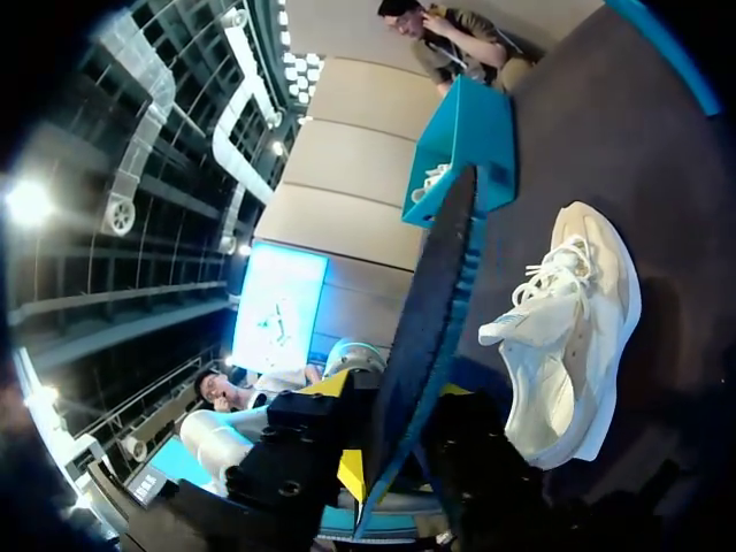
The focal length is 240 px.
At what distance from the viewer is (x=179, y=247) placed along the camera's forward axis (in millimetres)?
3779

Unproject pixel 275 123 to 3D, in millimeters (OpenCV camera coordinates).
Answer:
(-2800, -4102, 4796)

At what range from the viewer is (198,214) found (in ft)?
13.434

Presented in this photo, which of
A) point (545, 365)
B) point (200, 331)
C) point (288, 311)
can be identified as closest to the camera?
point (545, 365)

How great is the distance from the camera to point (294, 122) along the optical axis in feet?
16.095

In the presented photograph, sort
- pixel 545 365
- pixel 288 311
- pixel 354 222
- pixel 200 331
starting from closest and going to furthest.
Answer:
pixel 545 365 < pixel 288 311 < pixel 354 222 < pixel 200 331

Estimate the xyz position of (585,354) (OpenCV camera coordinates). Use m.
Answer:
(0.151, 0.054, 0.129)

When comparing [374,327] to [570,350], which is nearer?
[570,350]

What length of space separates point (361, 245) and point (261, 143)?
17.232 ft

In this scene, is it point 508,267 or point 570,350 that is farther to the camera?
point 508,267

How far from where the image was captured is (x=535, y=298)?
174 millimetres

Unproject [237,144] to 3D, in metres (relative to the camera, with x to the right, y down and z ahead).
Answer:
(-3.416, -3.228, 4.203)

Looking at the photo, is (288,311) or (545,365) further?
(288,311)

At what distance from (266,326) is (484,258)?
5.743 ft

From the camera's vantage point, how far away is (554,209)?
0.939 ft

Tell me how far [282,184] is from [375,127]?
114.1 centimetres

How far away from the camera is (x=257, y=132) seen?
15.162 feet

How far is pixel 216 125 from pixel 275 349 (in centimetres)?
451.5

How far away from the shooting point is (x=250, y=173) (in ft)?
15.412

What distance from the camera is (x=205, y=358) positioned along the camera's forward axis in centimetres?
488.3

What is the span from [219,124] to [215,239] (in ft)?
9.049

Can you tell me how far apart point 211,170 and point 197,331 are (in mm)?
3892

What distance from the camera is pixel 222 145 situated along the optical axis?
3506mm
